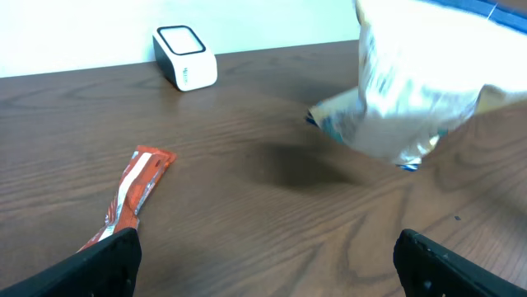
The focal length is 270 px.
How far is the orange packet from the end of the gripper fingers in m? Answer: I'd put it at 0.302 m.
